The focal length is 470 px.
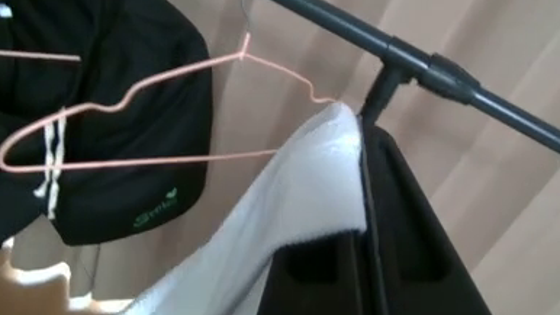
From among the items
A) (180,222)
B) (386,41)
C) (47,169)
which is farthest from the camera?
(180,222)

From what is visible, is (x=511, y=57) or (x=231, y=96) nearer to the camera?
(x=511, y=57)

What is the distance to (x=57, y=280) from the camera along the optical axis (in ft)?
4.82

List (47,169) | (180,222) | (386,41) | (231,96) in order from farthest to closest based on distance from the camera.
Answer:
(180,222) > (231,96) > (47,169) > (386,41)

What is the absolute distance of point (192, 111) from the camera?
2.383ft

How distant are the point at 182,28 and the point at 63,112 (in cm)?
18.5

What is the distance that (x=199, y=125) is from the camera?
2.488ft

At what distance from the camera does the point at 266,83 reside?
941 millimetres

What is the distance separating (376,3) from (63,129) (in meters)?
0.52

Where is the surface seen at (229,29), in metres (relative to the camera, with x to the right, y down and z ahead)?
(-0.094, -0.244, 0.907)

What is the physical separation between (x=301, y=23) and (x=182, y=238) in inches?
25.00

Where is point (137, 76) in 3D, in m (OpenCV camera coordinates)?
(-0.191, -0.109, 0.647)

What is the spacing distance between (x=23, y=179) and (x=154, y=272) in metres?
0.73

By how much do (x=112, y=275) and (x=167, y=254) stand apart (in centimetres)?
21.0

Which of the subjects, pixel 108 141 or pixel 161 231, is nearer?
pixel 108 141

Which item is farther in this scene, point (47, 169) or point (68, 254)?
point (68, 254)

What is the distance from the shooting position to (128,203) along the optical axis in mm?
792

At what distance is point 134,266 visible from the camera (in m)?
1.34

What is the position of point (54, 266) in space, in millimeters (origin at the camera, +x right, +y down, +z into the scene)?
(-669, 324, 1451)

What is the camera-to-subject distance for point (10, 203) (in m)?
0.69

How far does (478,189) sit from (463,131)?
0.419 feet

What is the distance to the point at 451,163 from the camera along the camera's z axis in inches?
34.52

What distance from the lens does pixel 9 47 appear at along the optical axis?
0.60m
